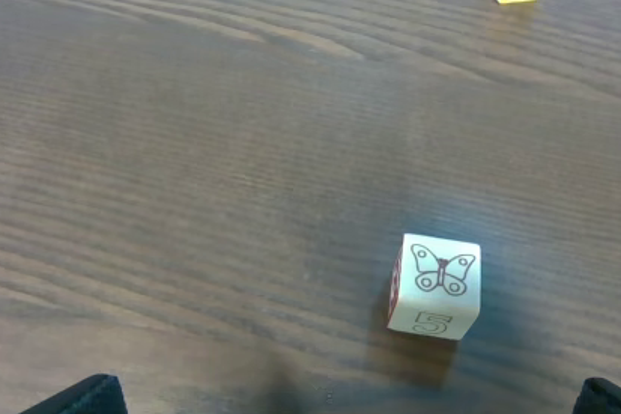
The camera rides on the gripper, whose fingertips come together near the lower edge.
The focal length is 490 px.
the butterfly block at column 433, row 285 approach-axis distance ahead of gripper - 8 centimetres
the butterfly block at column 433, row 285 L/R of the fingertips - Right
